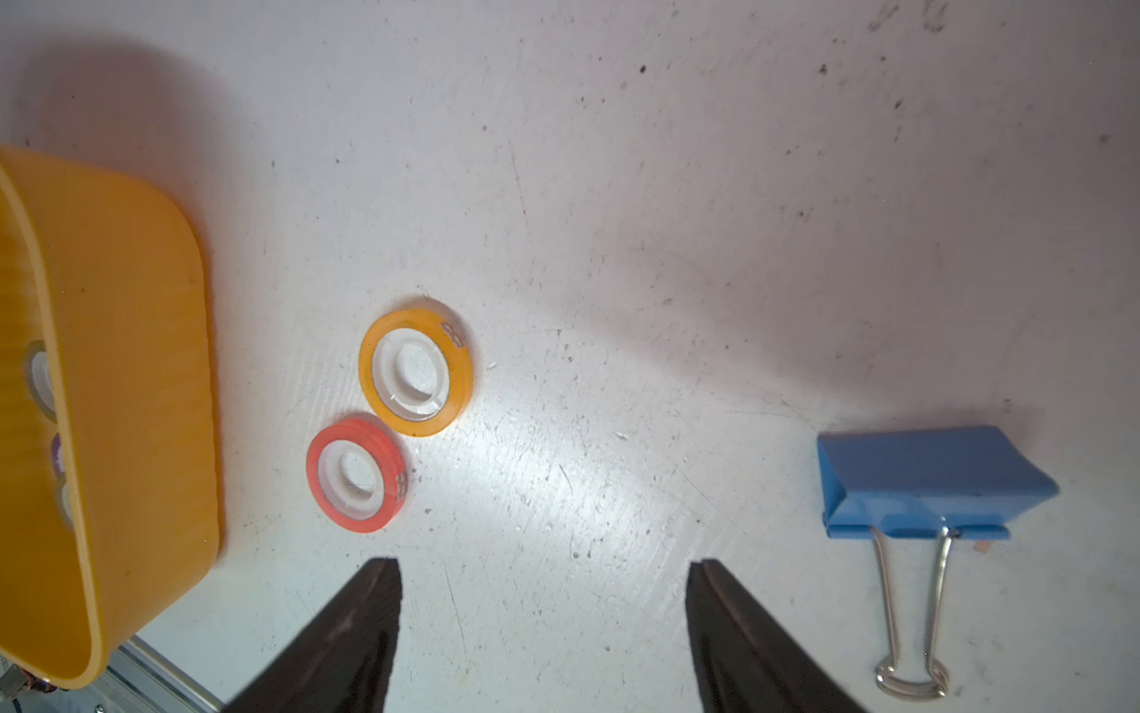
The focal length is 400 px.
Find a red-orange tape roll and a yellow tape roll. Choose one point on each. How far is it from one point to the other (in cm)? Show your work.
Red-orange tape roll: pixel (389, 472), depth ≈ 19.2 cm
Yellow tape roll: pixel (454, 382), depth ≈ 17.3 cm
Gap in the image plane ≈ 5.5 cm
Depth gap = 19.2 - 17.3 = 1.9 cm
Straight-line distance = √(gap in the image plane² + depth gap²) = √(5.5² + 1.9²) = 5.8 cm
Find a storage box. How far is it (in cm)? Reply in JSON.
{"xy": [136, 371], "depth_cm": 18.0}
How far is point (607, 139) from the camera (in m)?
0.15
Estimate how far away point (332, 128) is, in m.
0.17
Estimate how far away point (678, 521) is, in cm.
16.5
